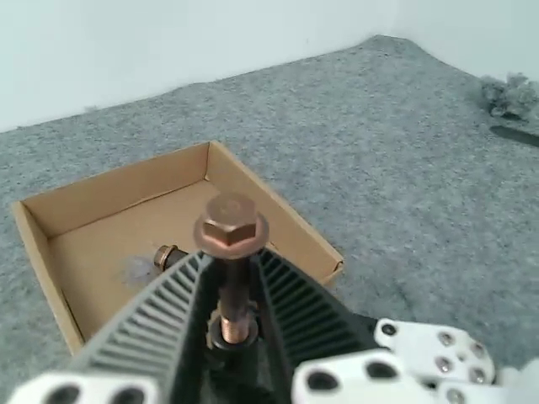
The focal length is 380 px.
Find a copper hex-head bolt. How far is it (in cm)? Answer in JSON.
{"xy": [231, 231], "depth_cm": 10.5}
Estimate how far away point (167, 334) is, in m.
0.086
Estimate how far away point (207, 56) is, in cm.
53.5
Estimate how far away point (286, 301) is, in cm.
9.6
